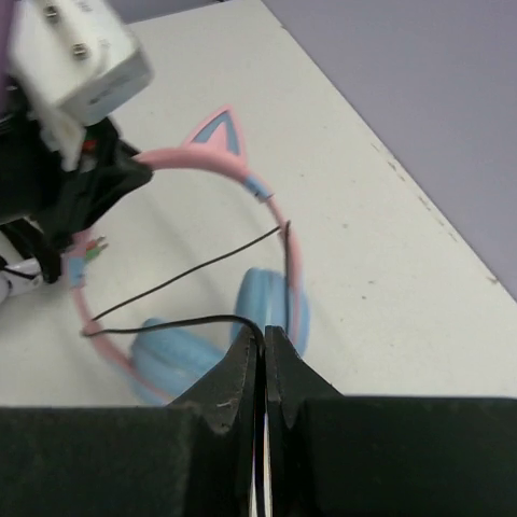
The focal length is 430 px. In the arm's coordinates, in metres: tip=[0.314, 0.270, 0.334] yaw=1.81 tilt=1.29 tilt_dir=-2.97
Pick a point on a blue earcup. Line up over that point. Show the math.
Blue earcup: at (170, 358)
Spot straight below the gripper: (189, 419)
Gap right in the image ~ -0.027 m
Gap up in the image ~ 0.028 m
Image right, in the arm's axes = (cos(yaw), sin(yaw)) = (cos(1.81), sin(1.81)) = (-0.237, 0.972)
Image up, in the arm's axes = (-sin(yaw), cos(yaw)) = (-0.972, -0.237)
Move = gap right * image right + gap up * image up = -0.027 * (-0.237, 0.972) + 0.028 * (-0.972, -0.237) = (-0.021, -0.033) m
New position = tip + move = (0.314, 0.270) + (-0.021, -0.033) = (0.293, 0.237) m
Length of the move = sqrt((-0.021)**2 + (-0.033)**2) = 0.039 m
Lined up before moving (within 0.02 m)? 0.039 >= 0.02, so no
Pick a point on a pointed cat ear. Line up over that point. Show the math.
Pointed cat ear: at (219, 131)
Spot straight below the gripper: (189, 419)
Gap right in the image ~ -0.007 m (measured in the arm's xy plane; from this camera angle, the point appears right of the landing spot)
Gap up in the image ~ 0.187 m
Image right, in the arm's axes = (cos(yaw), sin(yaw)) = (cos(1.81), sin(1.81)) = (-0.237, 0.972)
Image up, in the arm's axes = (-sin(yaw), cos(yaw)) = (-0.972, -0.237)
Move = gap right * image right + gap up * image up = -0.007 * (-0.237, 0.972) + 0.187 * (-0.972, -0.237) = (-0.180, -0.051) m
New position = tip + move = (0.314, 0.270) + (-0.180, -0.051) = (0.134, 0.219) m
Length of the move = sqrt((-0.180)**2 + (-0.051)**2) = 0.187 m
Lined up before moving (within 0.02 m)? 0.187 >= 0.02, so no
